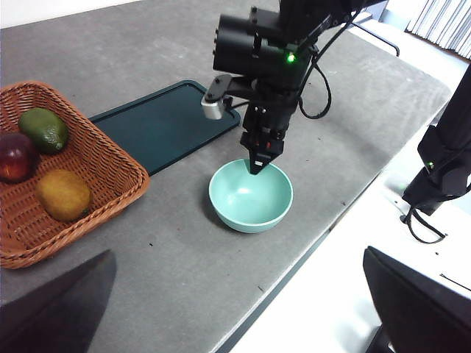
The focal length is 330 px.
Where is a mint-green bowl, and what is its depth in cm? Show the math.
Pixel: (251, 202)
Endpoints: (209, 189), (291, 204)
Apparent span = sqrt((291 - 209)**2 + (204 - 189)**2) = 83 px
True span ~ 12.0 cm
Depth = focal length * true span / apparent span = 330 * 12.0 / 83 = 47.7 cm
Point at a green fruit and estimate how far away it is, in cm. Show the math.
Pixel: (40, 124)
Endpoints: (27, 111), (62, 148)
Apparent span = sqrt((62 - 27)**2 + (148 - 111)**2) = 51 px
True span ~ 7.3 cm
Depth = focal length * true span / apparent span = 330 * 7.3 / 51 = 47.2 cm
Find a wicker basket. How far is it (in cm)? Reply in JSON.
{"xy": [32, 235], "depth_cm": 42.5}
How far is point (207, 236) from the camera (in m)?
0.480
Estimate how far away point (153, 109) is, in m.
0.635
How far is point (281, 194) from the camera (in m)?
0.505
